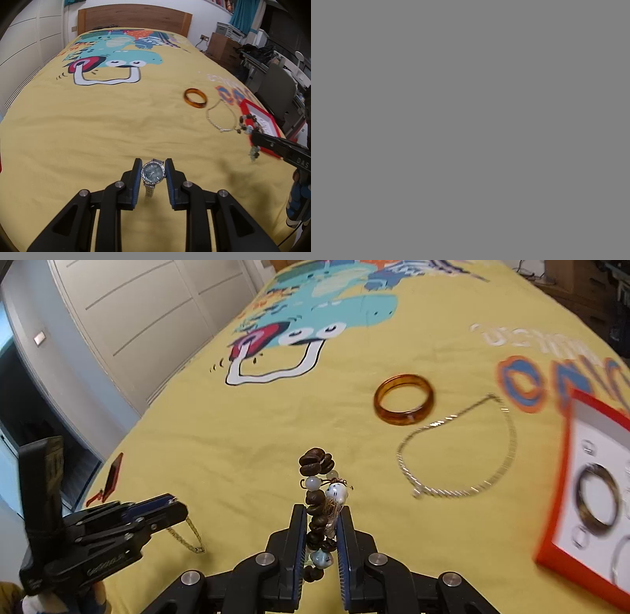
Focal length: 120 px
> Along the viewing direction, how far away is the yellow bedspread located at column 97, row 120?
Roughly 23.1 centimeters.
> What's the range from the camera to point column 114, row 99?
Roughly 27.7 centimeters.
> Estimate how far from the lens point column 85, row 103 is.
Roughly 25.8 centimeters.
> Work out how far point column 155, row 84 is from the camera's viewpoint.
Roughly 34.1 centimeters.
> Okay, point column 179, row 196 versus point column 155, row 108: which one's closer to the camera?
Point column 179, row 196.
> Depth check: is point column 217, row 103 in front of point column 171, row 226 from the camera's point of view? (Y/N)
N.
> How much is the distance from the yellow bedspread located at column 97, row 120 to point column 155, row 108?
Roughly 13.4 centimeters.
